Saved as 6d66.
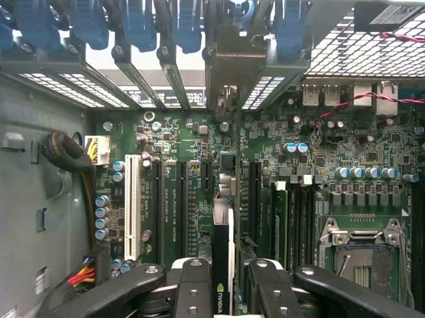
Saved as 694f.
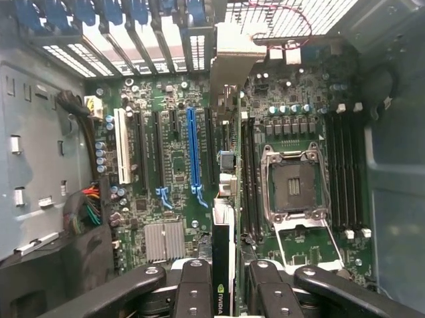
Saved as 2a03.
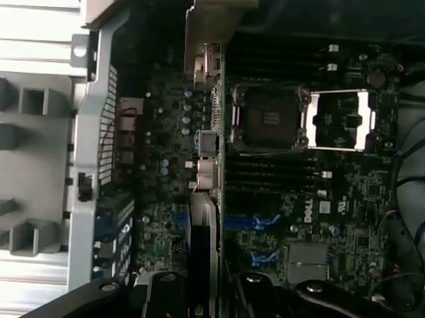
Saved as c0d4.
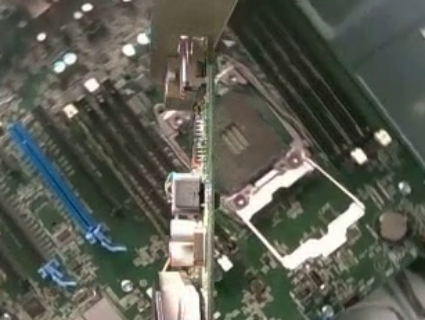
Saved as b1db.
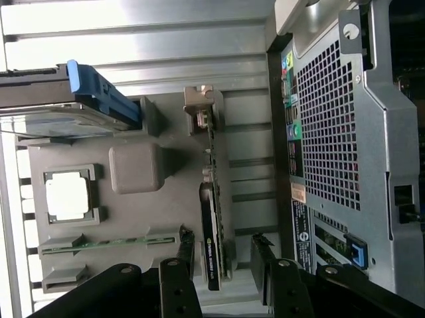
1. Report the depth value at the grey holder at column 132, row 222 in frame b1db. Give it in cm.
29.0 centimeters
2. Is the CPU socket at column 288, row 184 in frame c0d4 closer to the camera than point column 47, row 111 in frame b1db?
no
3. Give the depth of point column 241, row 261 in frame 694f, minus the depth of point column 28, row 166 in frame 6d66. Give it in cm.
-3.0 centimeters
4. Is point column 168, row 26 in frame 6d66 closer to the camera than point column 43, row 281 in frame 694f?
yes
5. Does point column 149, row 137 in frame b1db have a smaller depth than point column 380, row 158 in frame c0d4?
yes
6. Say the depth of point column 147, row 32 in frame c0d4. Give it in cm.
38.2 centimeters
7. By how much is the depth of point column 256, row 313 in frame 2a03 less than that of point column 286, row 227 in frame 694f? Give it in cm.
21.5 centimeters
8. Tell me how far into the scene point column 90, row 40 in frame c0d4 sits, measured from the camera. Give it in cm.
37.9 centimeters
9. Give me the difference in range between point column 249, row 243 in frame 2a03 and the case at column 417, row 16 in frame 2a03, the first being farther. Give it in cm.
8.4 centimeters
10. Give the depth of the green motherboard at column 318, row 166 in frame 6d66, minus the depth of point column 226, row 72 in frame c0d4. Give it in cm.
-15.9 centimeters
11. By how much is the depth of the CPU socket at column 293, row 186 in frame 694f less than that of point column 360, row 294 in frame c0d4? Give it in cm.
7.3 centimeters
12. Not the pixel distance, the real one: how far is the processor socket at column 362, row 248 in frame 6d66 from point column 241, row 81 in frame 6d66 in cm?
18.6 centimeters
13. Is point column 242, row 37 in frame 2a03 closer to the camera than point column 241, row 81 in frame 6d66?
no
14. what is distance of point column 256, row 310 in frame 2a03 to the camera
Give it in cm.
8.9 centimeters
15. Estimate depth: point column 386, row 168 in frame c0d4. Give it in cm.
39.4 centimeters
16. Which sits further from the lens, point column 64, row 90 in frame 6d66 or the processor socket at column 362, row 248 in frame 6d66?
the processor socket at column 362, row 248 in frame 6d66
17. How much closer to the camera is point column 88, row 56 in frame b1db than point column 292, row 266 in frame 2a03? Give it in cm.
10.0 centimeters
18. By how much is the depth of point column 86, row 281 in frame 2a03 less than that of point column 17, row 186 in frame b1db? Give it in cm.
6.0 centimeters
